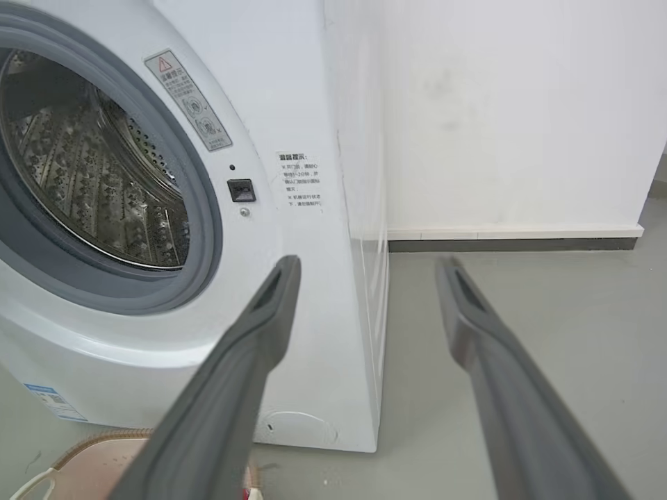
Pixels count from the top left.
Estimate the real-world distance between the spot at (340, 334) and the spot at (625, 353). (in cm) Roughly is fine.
64

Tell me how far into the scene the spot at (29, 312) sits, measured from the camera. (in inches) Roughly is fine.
20

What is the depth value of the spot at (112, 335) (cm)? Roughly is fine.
50

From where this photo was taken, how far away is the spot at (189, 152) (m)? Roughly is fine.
0.31

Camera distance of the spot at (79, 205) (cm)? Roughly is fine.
64

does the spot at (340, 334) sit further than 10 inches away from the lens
Yes.

